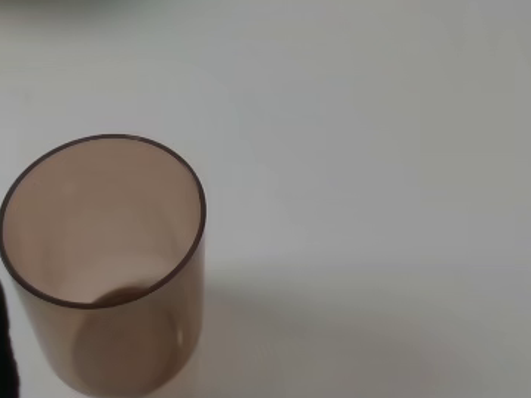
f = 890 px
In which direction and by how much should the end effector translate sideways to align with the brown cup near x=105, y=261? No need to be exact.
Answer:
4 inches to the left
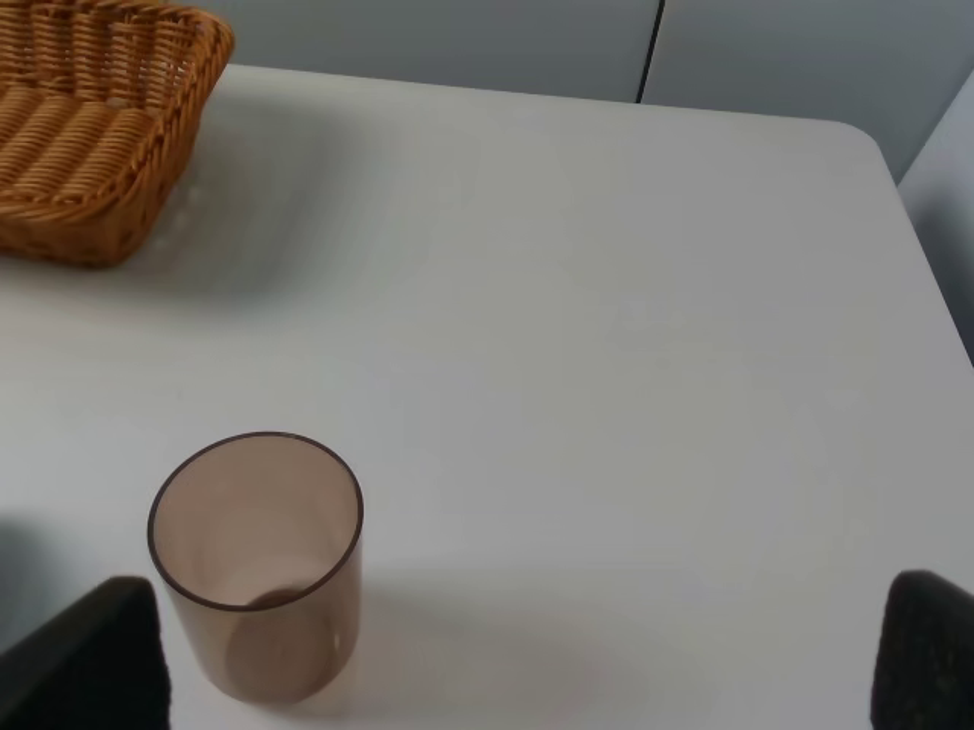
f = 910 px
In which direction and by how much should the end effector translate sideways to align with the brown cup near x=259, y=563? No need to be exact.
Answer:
4 inches to the left
